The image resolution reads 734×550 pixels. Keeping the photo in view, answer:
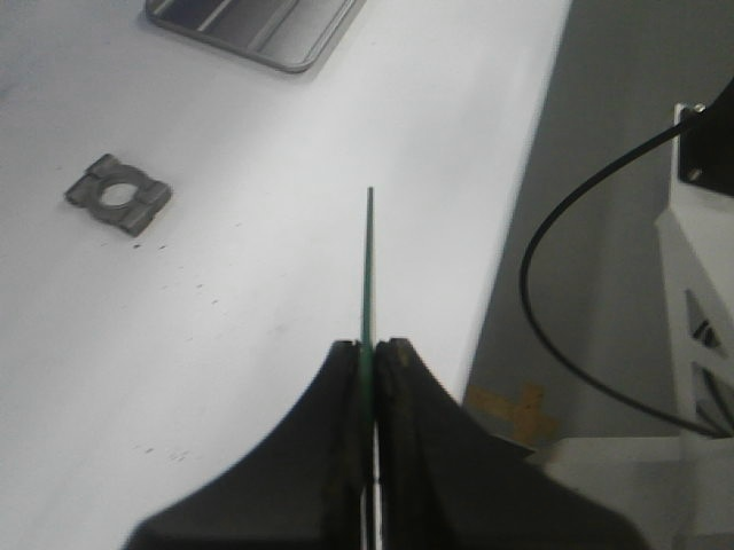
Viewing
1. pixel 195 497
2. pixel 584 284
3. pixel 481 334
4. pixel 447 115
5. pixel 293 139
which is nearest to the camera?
pixel 195 497

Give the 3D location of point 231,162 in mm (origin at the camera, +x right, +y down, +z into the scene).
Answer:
(-94, -60, 389)

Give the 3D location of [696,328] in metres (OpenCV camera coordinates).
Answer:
(0.264, 0.063, 0.456)

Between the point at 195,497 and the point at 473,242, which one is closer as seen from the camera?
the point at 195,497

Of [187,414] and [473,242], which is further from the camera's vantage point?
[473,242]

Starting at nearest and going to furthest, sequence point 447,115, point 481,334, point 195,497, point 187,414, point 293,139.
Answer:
point 195,497
point 187,414
point 481,334
point 293,139
point 447,115

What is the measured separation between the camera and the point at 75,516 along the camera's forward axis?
0.264 metres

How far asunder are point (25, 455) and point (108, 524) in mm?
54

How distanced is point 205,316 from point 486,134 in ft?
0.813

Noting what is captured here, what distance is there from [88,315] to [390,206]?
0.642 feet

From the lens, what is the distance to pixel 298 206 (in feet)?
1.229

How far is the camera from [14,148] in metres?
0.373

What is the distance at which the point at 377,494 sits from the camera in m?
0.104

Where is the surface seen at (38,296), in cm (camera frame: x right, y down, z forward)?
(-18.6, 2.6, 32.0)

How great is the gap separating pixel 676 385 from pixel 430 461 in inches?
19.61

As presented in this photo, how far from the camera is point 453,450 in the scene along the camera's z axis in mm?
76

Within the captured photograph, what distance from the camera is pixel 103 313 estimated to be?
319mm

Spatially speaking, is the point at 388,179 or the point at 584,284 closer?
the point at 388,179

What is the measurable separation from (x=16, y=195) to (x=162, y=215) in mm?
90

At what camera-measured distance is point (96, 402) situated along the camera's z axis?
0.961 ft

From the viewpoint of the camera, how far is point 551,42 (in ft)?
1.643

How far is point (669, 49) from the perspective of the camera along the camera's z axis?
1.705 metres

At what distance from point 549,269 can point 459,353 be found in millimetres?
1009
